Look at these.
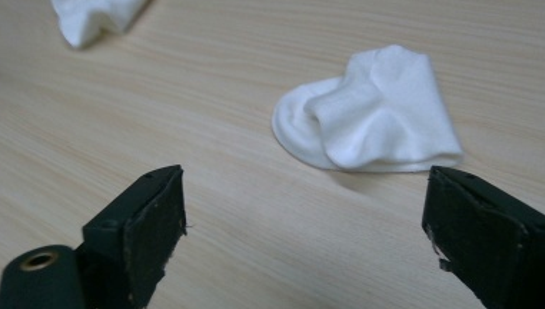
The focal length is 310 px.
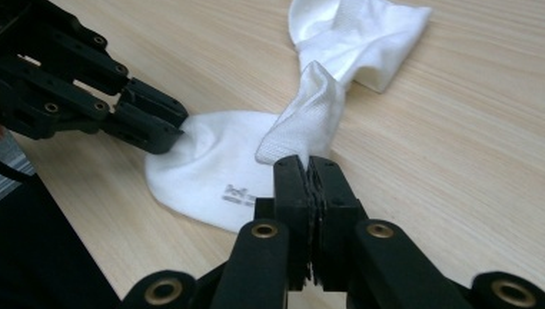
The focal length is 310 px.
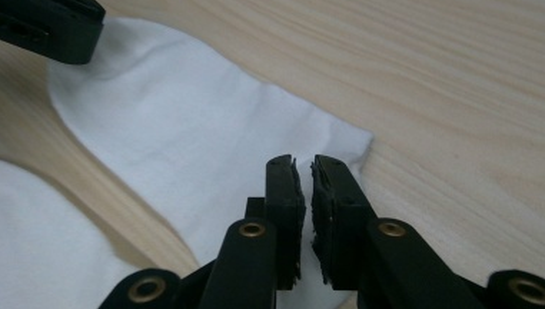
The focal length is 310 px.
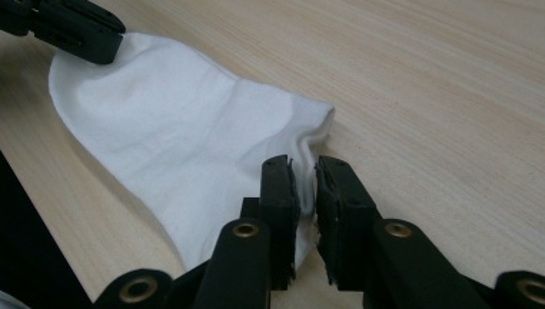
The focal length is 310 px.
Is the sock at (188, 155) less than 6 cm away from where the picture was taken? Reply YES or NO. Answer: NO
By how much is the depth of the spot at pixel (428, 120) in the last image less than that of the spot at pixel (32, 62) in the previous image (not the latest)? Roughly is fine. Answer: 4 cm
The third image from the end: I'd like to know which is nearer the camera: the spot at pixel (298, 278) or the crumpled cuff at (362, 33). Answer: the spot at pixel (298, 278)
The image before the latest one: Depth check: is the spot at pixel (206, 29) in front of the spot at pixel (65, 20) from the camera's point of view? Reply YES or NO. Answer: NO
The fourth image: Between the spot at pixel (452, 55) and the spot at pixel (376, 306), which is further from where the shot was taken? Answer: the spot at pixel (452, 55)
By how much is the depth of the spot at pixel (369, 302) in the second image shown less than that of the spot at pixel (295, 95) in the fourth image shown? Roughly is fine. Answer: 9 cm
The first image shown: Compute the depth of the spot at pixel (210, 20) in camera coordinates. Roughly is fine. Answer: 29 cm
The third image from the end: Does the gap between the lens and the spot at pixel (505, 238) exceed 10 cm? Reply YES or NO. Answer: YES
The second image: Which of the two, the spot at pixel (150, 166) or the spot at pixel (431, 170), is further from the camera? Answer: the spot at pixel (150, 166)
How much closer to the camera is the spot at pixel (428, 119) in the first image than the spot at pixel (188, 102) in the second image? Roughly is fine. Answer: 6 cm
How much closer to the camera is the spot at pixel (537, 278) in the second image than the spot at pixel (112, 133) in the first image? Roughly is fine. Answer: 8 cm
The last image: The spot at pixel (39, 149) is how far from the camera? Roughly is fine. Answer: 18 cm
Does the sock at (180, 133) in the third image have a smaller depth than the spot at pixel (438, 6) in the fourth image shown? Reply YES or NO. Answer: YES
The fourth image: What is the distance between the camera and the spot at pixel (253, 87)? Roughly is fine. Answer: 16 cm
